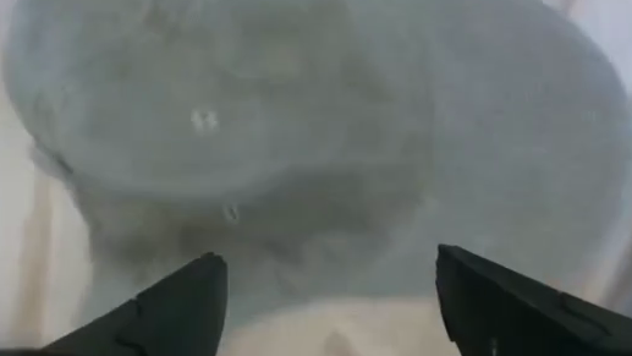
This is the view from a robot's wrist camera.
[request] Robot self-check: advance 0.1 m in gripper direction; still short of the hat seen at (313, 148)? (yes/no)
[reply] No.
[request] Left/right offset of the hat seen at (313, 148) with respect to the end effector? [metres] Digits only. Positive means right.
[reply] -0.001
